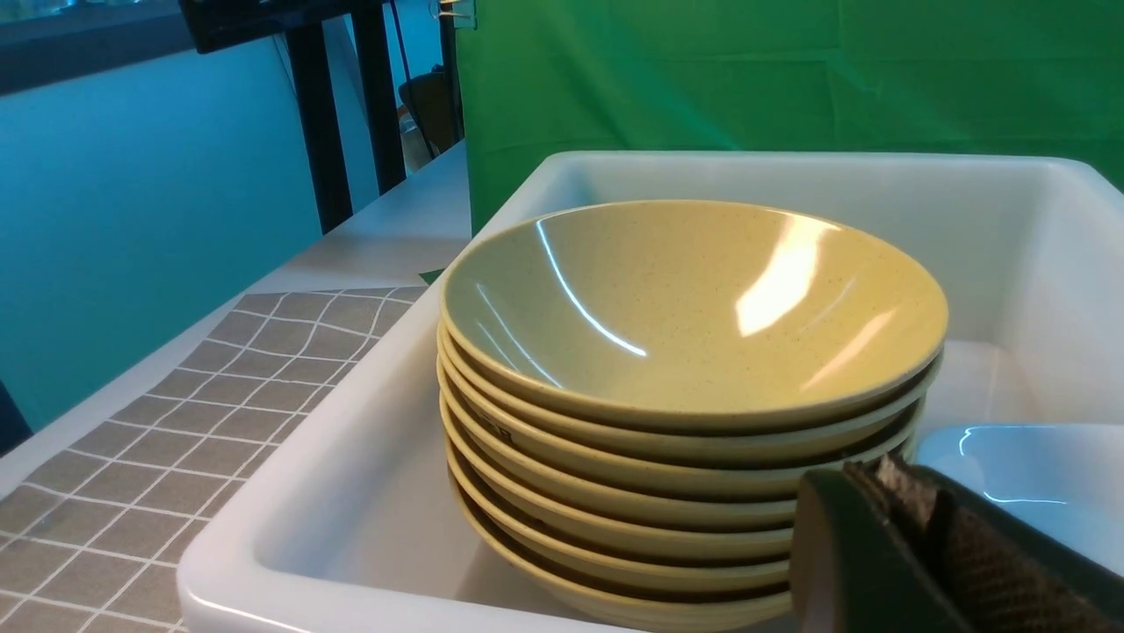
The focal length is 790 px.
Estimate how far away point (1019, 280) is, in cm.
61.7
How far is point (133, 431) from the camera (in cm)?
60.9
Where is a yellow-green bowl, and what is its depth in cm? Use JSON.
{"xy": [696, 317], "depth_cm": 44.8}
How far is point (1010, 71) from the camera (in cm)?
60.0
